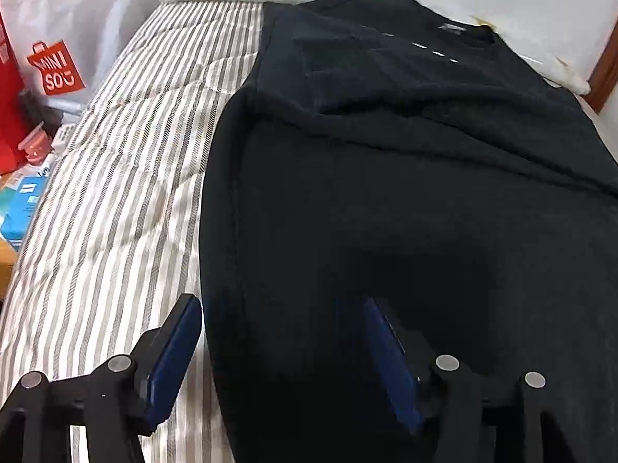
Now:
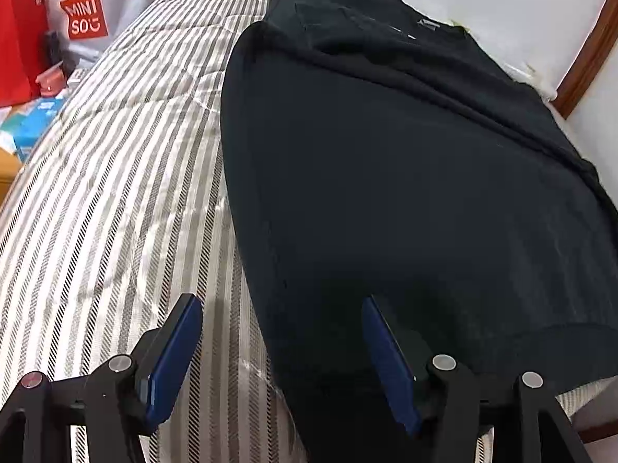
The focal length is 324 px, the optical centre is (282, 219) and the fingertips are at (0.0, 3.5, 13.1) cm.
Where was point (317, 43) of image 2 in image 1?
[326, 106]
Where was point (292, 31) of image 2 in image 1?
[292, 91]
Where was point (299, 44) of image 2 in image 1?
[301, 111]
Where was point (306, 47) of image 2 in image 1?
[311, 112]
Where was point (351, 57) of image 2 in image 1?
[371, 114]
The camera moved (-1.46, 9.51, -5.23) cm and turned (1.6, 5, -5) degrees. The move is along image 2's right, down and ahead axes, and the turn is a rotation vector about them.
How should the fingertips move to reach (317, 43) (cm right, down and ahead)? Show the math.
In image 1: (326, 106)
Lens distortion: too large to triangulate
Depth by eye ≈ 28.0 cm
Right of the camera ≈ 3.4 cm
Down from the camera ≈ -17.1 cm
From the fingertips = (right, down, depth) − fingertips = (3.4, -17.1, 28.0) − (0.0, 3.5, 13.1) = (3.4, -20.6, 14.9) cm
If I closed now, would that point be between the fingertips? no
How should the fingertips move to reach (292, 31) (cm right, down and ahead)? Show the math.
In image 1: (292, 91)
Lens distortion: too large to triangulate
Depth by eye ≈ 28.3 cm
Right of the camera ≈ 1.0 cm
Down from the camera ≈ -18.7 cm
From the fingertips = (right, down, depth) − fingertips = (1.0, -18.7, 28.3) − (0.0, 3.5, 13.1) = (1.0, -22.2, 15.2) cm
If I closed now, would that point be between the fingertips? no
